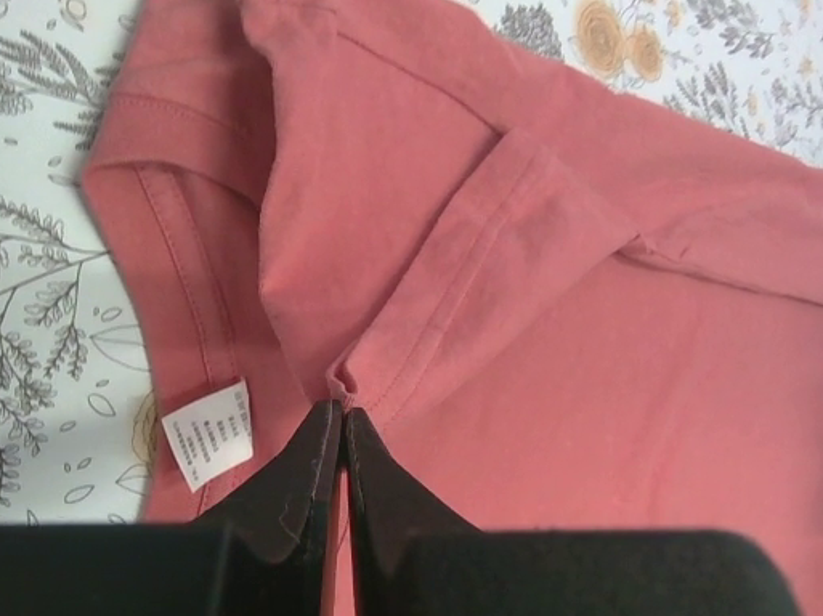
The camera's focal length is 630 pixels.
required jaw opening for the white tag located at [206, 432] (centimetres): 3
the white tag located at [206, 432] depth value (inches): 8
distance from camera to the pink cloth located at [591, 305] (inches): 13
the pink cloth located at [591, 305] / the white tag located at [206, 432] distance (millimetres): 210
